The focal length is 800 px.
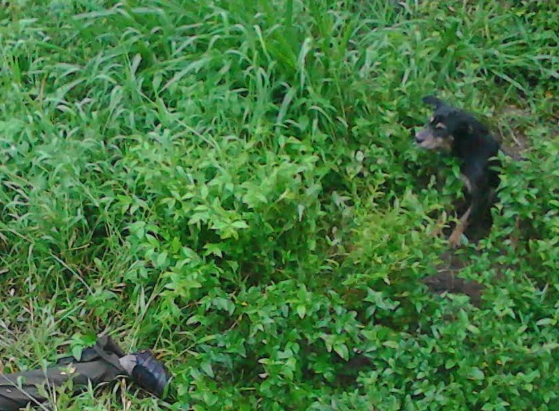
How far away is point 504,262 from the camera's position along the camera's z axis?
3.71m

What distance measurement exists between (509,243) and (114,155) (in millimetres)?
2073

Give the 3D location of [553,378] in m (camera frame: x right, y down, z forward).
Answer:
(1.10, 0.70, 3.21)

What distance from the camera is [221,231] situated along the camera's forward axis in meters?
3.60

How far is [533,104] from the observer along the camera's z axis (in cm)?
468

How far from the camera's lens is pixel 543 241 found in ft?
12.1

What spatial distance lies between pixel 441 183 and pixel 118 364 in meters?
1.90

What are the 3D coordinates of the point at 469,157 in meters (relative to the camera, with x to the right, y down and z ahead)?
(0.97, -0.25, 4.06)

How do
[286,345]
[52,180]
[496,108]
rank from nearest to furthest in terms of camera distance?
[286,345], [52,180], [496,108]

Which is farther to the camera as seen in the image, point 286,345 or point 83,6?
point 83,6

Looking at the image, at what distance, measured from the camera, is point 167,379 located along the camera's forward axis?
3.48 metres

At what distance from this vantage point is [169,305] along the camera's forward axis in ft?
11.6

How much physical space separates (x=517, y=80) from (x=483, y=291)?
1.79 metres

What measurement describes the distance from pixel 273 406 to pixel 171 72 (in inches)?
84.5

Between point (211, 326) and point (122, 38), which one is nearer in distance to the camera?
point (211, 326)

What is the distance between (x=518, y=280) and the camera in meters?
3.66

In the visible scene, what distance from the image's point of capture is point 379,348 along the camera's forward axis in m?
3.38

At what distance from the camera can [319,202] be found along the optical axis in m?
4.05

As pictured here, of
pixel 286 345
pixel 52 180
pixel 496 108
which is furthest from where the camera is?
pixel 496 108

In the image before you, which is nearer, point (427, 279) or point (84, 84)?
point (427, 279)

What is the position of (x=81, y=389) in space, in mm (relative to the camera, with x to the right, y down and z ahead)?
(-856, 798, 3451)

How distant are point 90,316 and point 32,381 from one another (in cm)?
46

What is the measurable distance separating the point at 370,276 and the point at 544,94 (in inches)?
76.2
